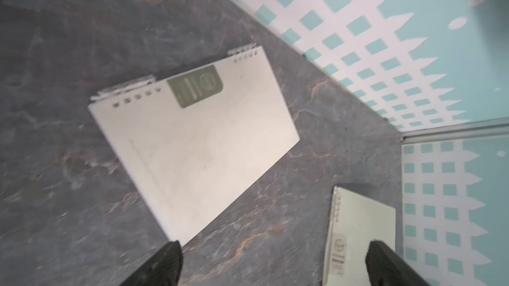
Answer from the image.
Prompt: Report the horizontal and vertical correction that brings the gripper in line with the grey-green label.
A: 3 in left, 1 in up
B: 3 in right, 1 in up
C: 3 in right, 1 in down
D: 3 in left, 1 in down
Response: A

Prompt: Check whether the end effector's approach axis comes within 1 in of the notebook at (197,130).
A: No
B: Yes
Response: A

Prompt: Forward distance along the approach axis, fingertips to the grey-green label?
A: 7 in
B: 4 in
Response: A

